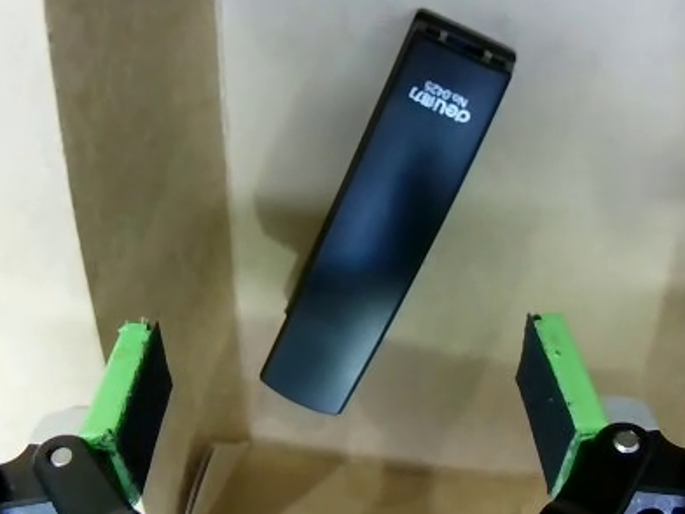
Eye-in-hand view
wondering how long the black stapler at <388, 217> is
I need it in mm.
122 millimeters.
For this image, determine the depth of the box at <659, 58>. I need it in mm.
171 millimeters.
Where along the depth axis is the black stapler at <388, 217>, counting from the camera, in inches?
6.6 inches.
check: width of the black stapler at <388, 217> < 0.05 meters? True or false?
True.
